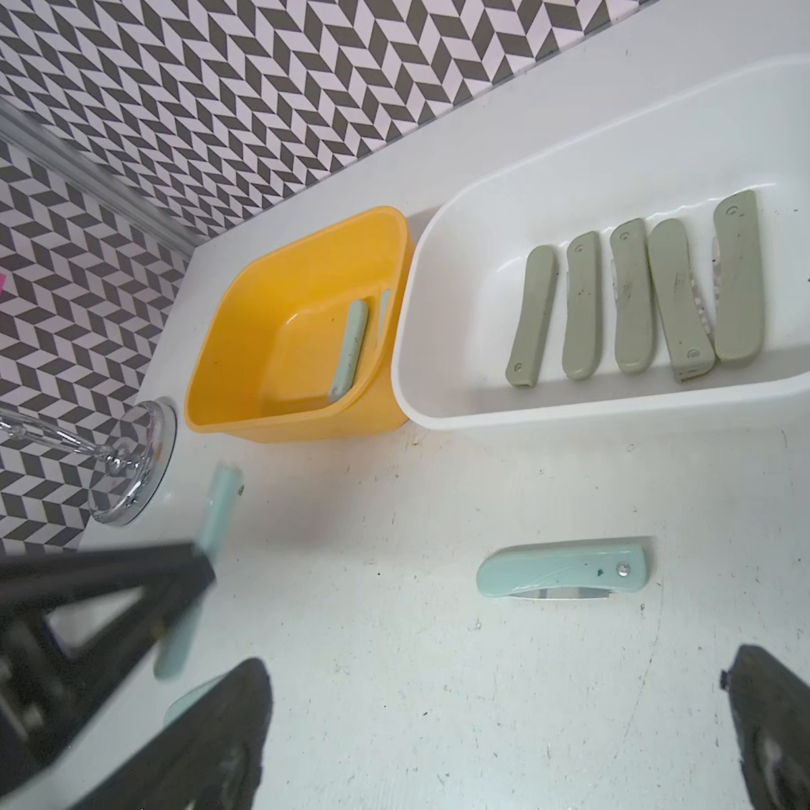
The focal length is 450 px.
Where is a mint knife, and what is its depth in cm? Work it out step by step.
Location: (561, 572)
Edge pixels: (476, 575), (653, 565)
Size in pixels = sqrt((653 - 476)**2 + (575 - 565)**2) = 177 px
Actual size ~ 9.7 cm
Distance = focal length * actual size / size in pixels = 450 * 9.7 / 177 = 24.7 cm
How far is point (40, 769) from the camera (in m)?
0.145
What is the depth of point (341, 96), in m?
0.510
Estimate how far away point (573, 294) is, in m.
0.295
